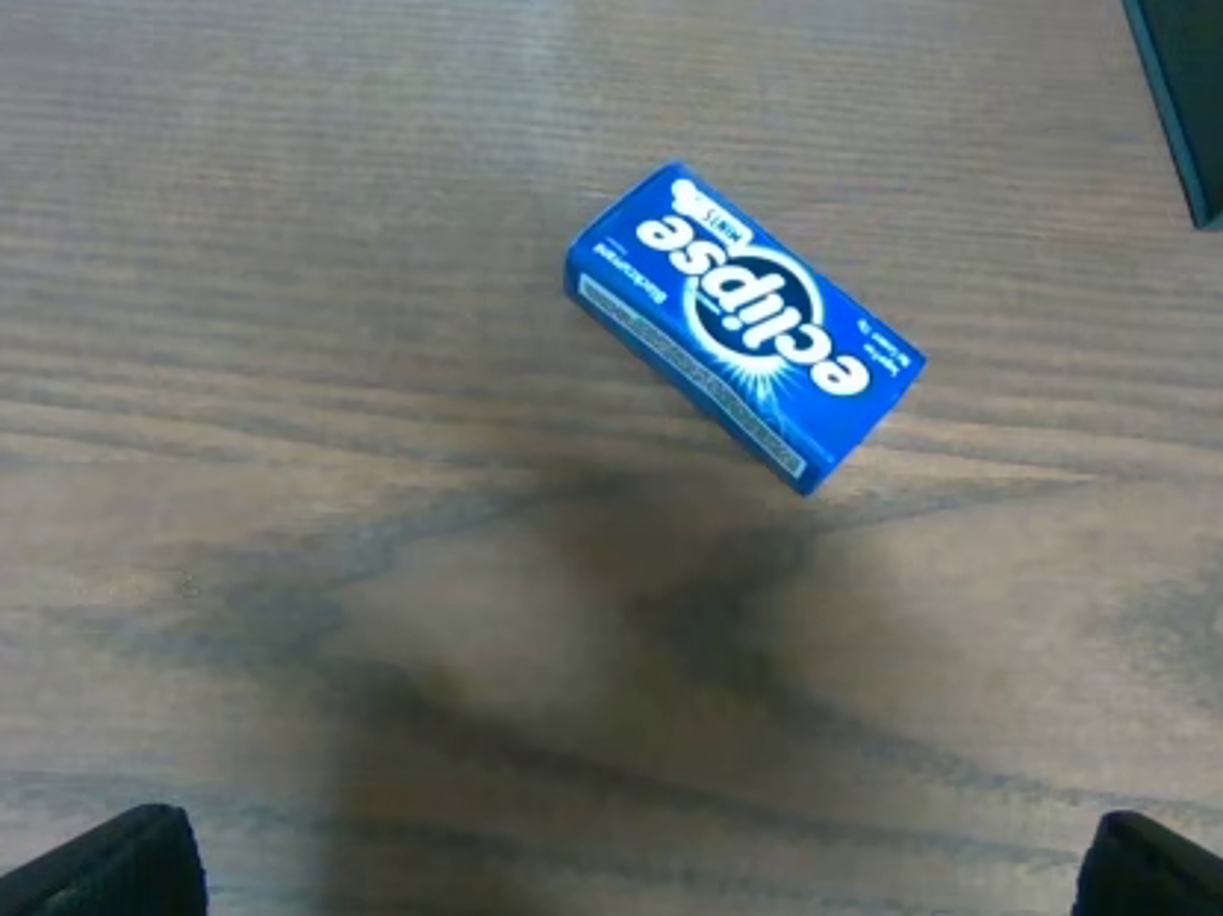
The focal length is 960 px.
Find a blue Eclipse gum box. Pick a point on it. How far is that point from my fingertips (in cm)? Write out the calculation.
Where the fingertips would meet: pixel (622, 862), depth ≈ 9.5 cm
Blue Eclipse gum box: pixel (791, 363), depth ≈ 20.6 cm
Forward = object depth − fingertip depth = 20.6 − 9.5 = 11.1 cm
Right of the fingertips ≈ 3.5 cm
Down from the fingertips ≈ -6.8 cm
Straight-line distance = √(forward² + right² + down²) = √(11.1² + 3.5² + (-6.8)²) = 13.5 cm
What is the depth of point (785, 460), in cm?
20.9
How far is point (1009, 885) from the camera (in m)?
0.193
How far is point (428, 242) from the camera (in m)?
0.237
